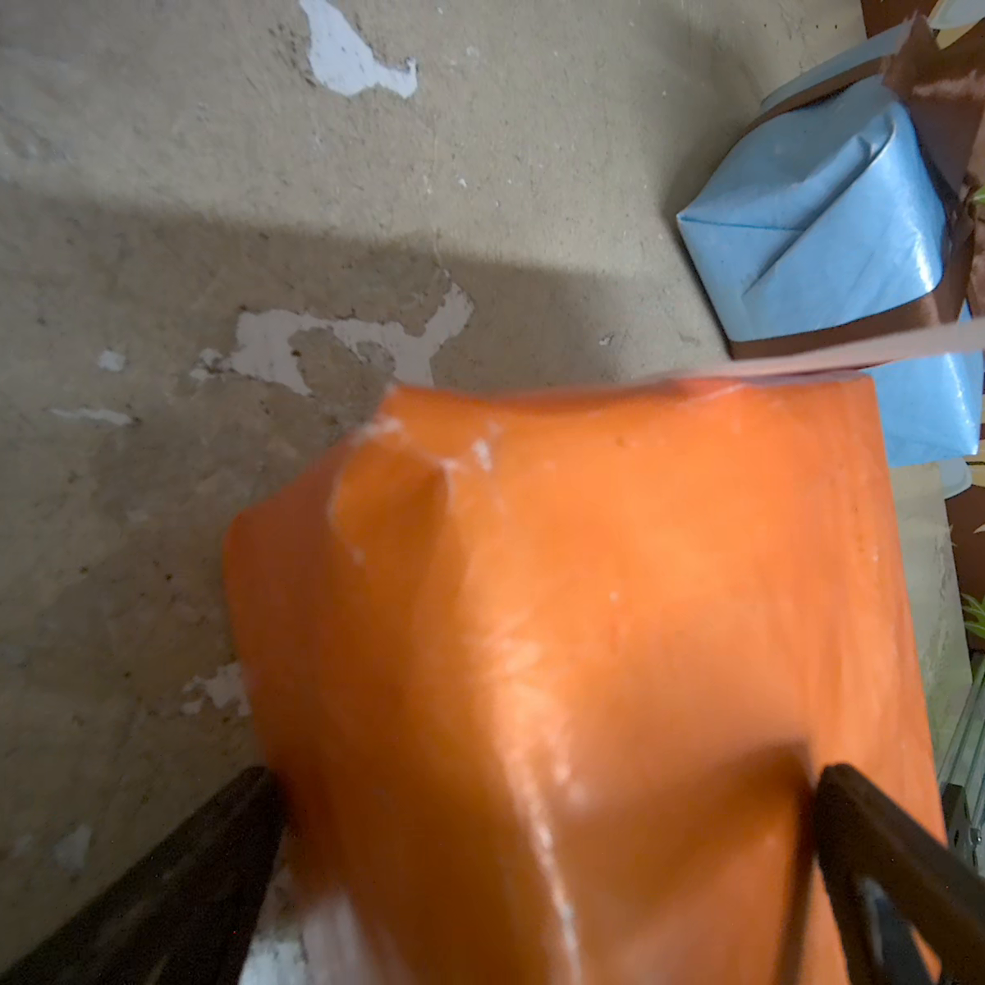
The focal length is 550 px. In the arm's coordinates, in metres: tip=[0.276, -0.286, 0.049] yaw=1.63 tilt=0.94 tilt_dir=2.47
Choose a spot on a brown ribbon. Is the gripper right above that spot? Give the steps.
Brown ribbon: at (947, 84)
Going straight down, the gripper lands at: (553, 799)
Gap right in the image ≈ 0.127 m
Gap up in the image ≈ 0.183 m
Image right, in the arm's axes = (cos(yaw), sin(yaw)) = (cos(1.63), sin(1.63)) = (-0.059, 0.998)
Image up, in the arm's axes = (-sin(yaw), cos(yaw)) = (-0.998, -0.059)
Move = gap right · image right + gap up · image up = 0.127 · (-0.059, 0.998) + 0.183 · (-0.998, -0.059) = (-0.190, 0.116) m
Goal = tip + move = (0.276, -0.286) + (-0.190, 0.116) = (0.086, -0.170) m
Length of the move = √((-0.190)² + 0.116²) = 0.223 m
Lined up (within 0.02 m)? 0.223 ≥ 0.02, so no
